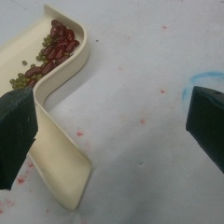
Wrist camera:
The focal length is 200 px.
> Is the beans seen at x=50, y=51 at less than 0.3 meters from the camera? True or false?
true
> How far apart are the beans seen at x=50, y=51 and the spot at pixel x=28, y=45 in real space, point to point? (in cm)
3.6 centimeters
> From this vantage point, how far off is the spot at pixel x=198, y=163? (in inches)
4.9 inches
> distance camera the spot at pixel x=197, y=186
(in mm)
118 millimeters
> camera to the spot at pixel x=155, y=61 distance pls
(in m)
0.170 meters
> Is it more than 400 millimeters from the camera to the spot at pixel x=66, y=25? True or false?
false
